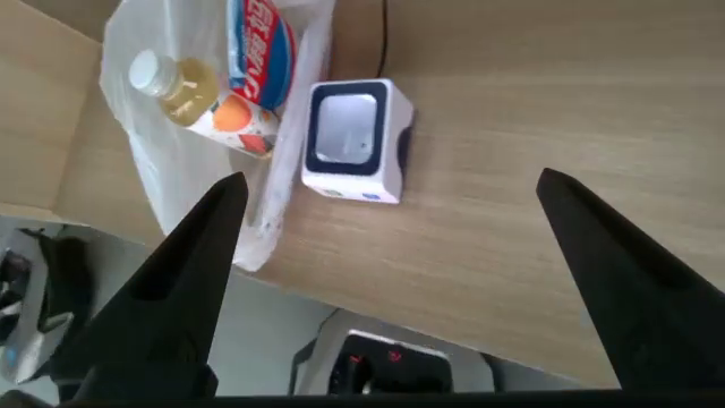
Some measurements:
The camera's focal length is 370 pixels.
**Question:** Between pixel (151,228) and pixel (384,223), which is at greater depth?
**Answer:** Pixel (151,228)

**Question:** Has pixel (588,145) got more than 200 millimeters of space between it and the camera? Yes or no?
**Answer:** Yes

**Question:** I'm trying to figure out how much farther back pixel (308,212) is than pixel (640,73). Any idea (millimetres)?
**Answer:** Approximately 103 millimeters

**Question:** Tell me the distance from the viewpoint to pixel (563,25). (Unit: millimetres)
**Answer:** Approximately 350 millimeters

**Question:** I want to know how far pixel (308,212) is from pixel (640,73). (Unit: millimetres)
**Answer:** Approximately 339 millimeters

